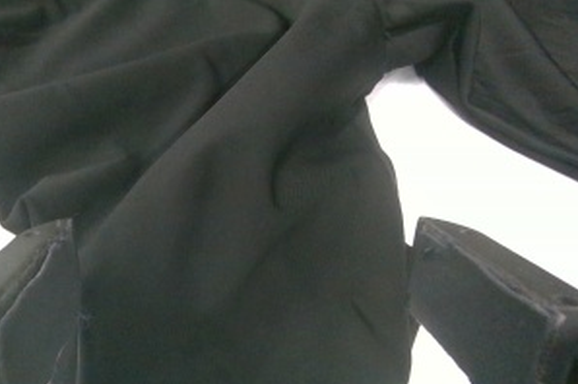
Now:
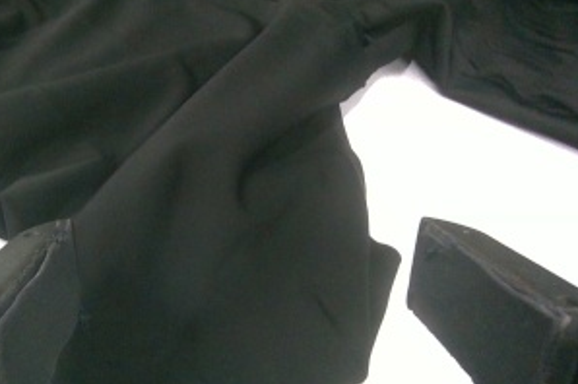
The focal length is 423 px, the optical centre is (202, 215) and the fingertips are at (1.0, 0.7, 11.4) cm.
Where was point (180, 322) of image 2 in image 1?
[209, 325]
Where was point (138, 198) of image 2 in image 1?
[166, 199]
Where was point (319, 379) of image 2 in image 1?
out of view
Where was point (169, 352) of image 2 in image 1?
[201, 356]
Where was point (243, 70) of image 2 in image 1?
[270, 67]
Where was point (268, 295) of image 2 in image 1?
[302, 299]
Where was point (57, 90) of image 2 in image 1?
[80, 86]
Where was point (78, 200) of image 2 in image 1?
[107, 201]
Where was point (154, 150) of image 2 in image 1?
[181, 148]
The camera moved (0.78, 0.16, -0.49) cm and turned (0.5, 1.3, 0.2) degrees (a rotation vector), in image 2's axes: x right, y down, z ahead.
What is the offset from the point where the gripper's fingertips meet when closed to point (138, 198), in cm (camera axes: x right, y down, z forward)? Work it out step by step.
Match in image 1: (166, 199)
Lens distortion: small
Corrected for the turn = (166, 199) rotated by (-0.5, -1.3, -0.2) degrees = (156, 203)
Disparity in x = 156 - 138 = 18 px
Pixels from centre = 156 - 202 = -46 px
Depth = (focal length × move right - pixels from centre × move ahead) / disparity = (423 × 0.78 - (-46) × (-0.49)) / 18 = (329.94 - 22.54) / 18 = 307.4 / 18 = 17.1 cm
Right of the camera = (x - centre x) × depth / focal length = (138 - 202) × 17.1 / 423 = -2.6 cm
Down from the camera = (y - centre y) × depth / focal length = (198 - 215) × 17.1 / 423 = -0.7 cm
From the fingertips = (right, down, depth) - fingertips = (-2.6, -0.7, 17.1) - (1.0, 0.7, 11.4) = (-3.6, -1.4, 5.7) cm
Between the fingers? no
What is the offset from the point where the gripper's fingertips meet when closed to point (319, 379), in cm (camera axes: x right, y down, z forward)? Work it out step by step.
Match in image 1: out of view, so can't triangulate
Estimated depth ≈ 14.2 cm
Right of the camera = (x - centre x) × depth / focal length = (319 - 202) × 14.2 / 423 = 3.9 cm
Down from the camera = (y - centre y) × depth / focal length = (379 - 215) × 14.2 / 423 = 5.5 cm
From the fingertips = (right, down, depth) - fingertips = (3.9, 5.5, 14.2) - (1.0, 0.7, 11.4) = (2.9, 4.8, 2.8) cm
Between the fingers? no
